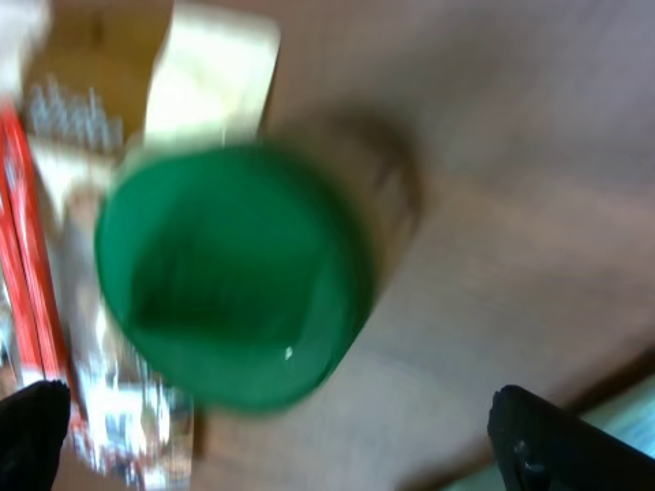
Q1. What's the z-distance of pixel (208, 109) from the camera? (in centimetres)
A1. approx. 16.3cm

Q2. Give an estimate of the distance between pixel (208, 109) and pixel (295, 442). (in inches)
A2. approx. 6.1in

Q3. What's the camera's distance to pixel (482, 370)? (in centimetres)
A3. approx. 17.0cm

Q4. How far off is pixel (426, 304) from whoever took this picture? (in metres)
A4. approx. 0.170m

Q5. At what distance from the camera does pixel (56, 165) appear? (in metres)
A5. approx. 0.173m

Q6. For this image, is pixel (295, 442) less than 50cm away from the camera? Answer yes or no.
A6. yes

